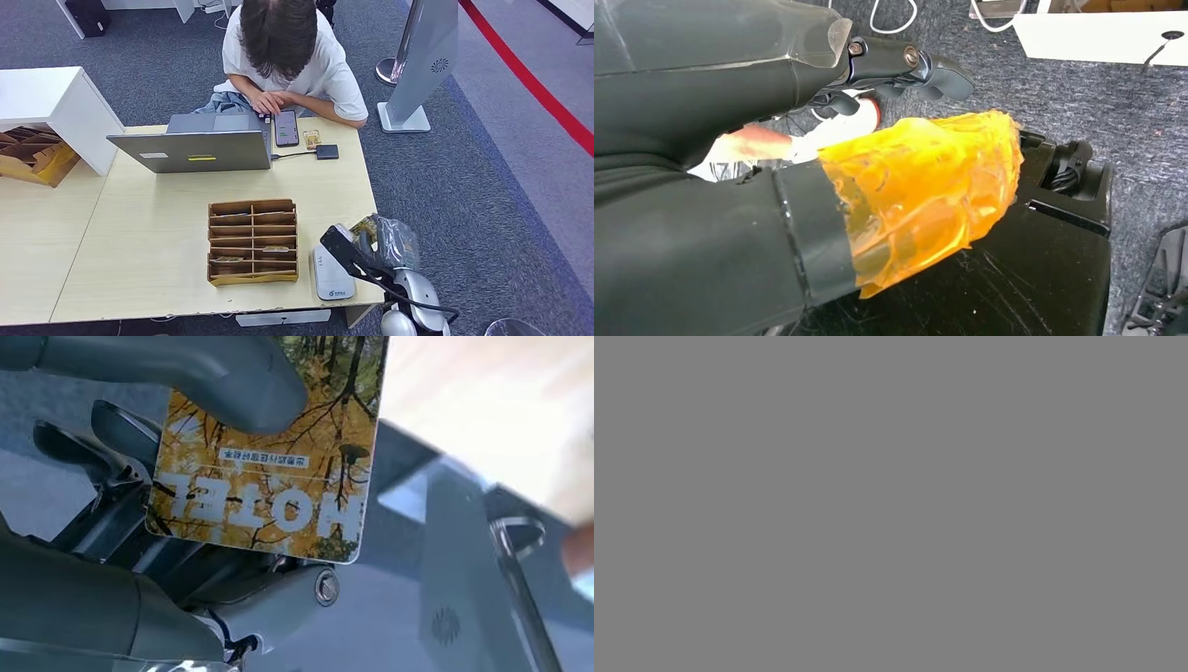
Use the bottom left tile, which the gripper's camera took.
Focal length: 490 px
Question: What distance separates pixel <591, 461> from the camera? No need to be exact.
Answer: 16 inches

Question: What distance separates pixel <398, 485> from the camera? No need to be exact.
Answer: 63 inches

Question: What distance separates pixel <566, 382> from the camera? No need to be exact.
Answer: 13 inches

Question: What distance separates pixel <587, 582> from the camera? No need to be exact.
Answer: 18 inches

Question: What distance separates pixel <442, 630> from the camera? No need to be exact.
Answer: 52 inches

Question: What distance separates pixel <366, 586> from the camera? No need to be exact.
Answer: 87 inches

